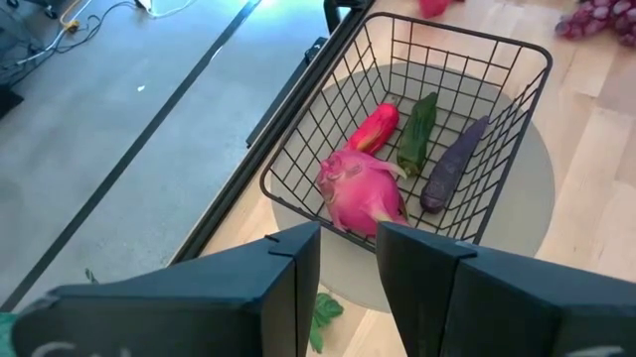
distance from camera to the spot at pixel <129, 129>?
1.78 m.
Tell which is farther away: the spot at pixel <189, 207> or the spot at pixel <130, 138>.
The spot at pixel <130, 138>.
Compare the depth of the spot at pixel <190, 141> and the spot at pixel <284, 171>. Which is farther?
The spot at pixel <190, 141>.
Depth to the spot at pixel <431, 133>, please.
0.47 m.
I want to know how far the spot at pixel <591, 99> is from the camera.
0.44 m.
What is the distance between the spot at pixel <431, 133> and the spot at pixel <189, 207>, measured point to point?
1.27 m.
how far apart the spot at pixel <284, 171> and the spot at pixel <190, 141>
1.32 m.
